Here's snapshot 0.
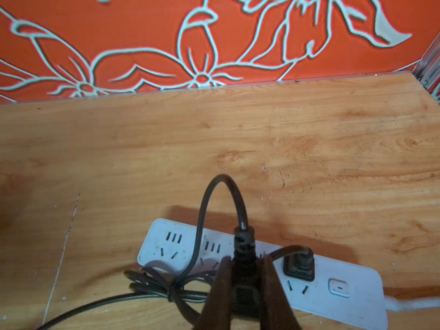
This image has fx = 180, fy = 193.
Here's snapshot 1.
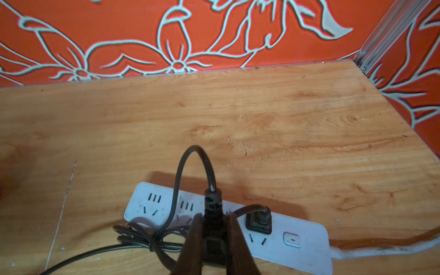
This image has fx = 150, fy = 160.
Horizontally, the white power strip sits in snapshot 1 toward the right.
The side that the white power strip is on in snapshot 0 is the right.
